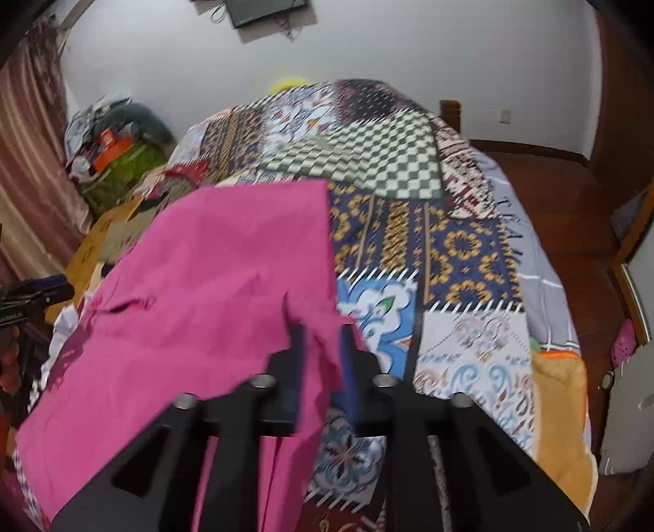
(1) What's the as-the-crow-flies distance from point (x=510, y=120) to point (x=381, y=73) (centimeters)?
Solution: 87.0
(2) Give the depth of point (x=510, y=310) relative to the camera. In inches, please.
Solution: 6.6
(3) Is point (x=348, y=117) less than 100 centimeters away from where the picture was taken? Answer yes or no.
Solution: yes
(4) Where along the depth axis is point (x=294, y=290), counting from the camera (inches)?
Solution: 9.3
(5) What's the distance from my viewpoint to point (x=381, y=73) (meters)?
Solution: 0.996
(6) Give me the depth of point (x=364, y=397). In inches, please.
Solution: 2.9
